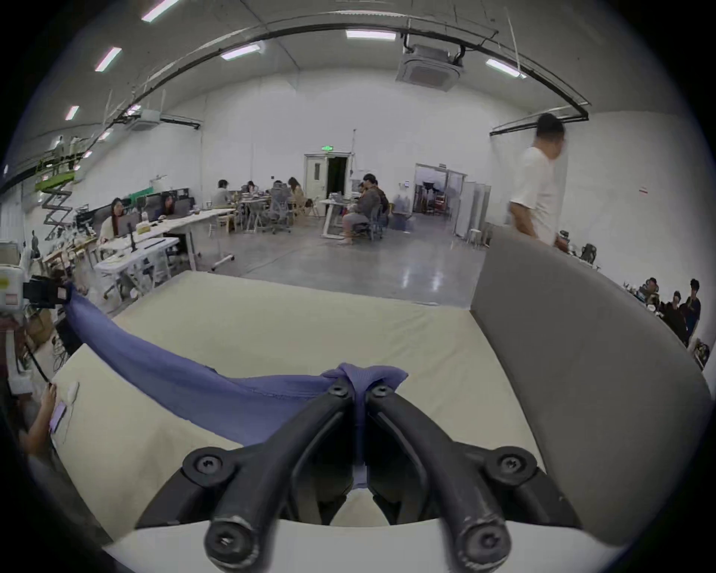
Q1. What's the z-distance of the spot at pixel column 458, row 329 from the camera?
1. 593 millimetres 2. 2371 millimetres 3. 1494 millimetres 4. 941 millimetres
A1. 4

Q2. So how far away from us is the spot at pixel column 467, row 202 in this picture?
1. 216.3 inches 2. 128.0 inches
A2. 1

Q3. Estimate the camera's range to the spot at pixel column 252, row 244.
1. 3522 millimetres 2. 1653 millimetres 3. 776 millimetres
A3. 1

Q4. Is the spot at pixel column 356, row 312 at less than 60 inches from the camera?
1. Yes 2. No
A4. 1

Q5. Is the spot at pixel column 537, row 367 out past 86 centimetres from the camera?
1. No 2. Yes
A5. 1

